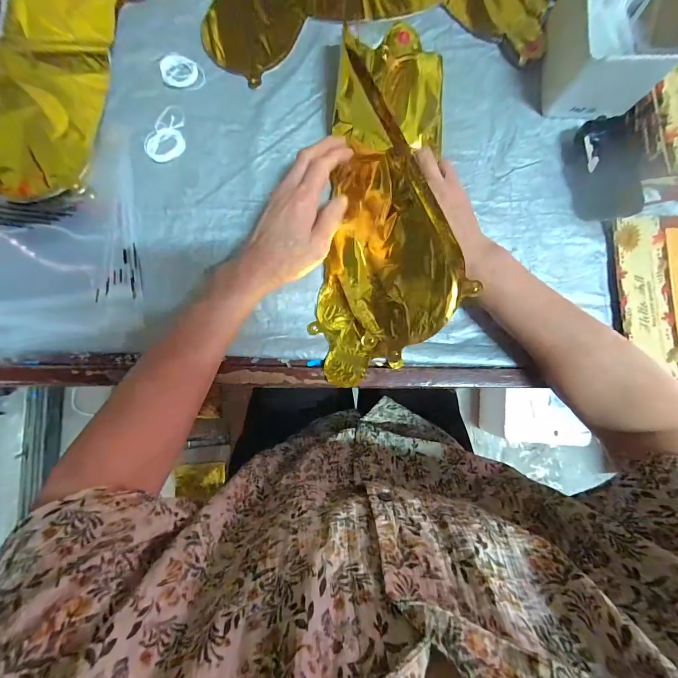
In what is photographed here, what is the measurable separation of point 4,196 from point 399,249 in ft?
1.41

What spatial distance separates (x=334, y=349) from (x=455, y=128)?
29.6 centimetres

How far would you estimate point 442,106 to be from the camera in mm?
396

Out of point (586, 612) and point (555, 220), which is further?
point (555, 220)

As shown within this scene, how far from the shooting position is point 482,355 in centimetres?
36.2

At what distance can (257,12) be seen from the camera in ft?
1.35

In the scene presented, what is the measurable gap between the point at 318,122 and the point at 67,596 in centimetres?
46.7

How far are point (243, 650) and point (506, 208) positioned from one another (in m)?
0.45

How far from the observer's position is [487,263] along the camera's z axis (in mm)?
326

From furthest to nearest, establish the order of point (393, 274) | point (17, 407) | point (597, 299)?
point (17, 407), point (597, 299), point (393, 274)

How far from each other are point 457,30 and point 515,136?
0.15 meters

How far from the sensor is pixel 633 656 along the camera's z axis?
176mm

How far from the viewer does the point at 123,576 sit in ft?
0.67

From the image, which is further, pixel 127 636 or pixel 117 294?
pixel 117 294

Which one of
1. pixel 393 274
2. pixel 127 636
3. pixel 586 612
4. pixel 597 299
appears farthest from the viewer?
pixel 597 299

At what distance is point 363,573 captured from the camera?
0.21 m

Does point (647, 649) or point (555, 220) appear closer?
point (647, 649)

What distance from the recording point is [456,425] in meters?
0.54

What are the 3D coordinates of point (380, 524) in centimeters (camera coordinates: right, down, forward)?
(3.1, 13.6, 24.9)

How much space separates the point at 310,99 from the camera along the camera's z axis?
1.322 feet

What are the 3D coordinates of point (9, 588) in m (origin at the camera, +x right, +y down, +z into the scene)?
(-0.181, 0.137, 0.186)

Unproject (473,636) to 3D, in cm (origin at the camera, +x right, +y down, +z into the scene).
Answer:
(6.8, 15.1, 17.1)

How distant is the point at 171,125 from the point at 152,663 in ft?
1.57
